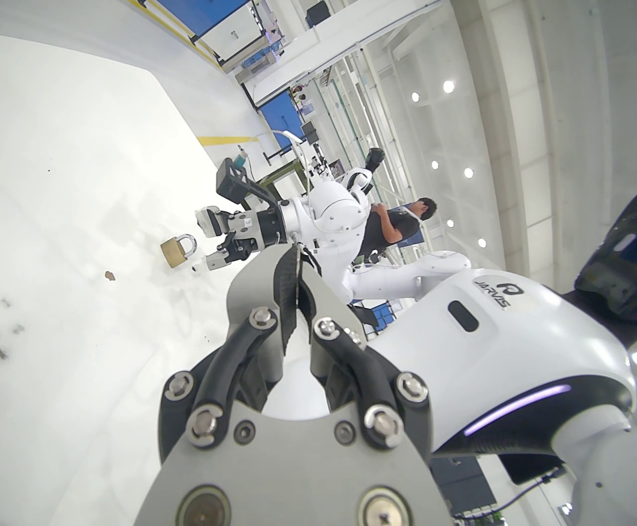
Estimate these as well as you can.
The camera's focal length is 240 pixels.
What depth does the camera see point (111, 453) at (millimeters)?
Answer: approx. 214 mm
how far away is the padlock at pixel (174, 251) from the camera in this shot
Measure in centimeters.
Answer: approx. 40.1 cm
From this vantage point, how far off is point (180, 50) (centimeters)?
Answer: approx. 280.4 cm
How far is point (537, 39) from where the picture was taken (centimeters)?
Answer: approx. 255.5 cm
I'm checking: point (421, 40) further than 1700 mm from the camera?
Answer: yep
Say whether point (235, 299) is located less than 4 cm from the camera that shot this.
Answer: nope
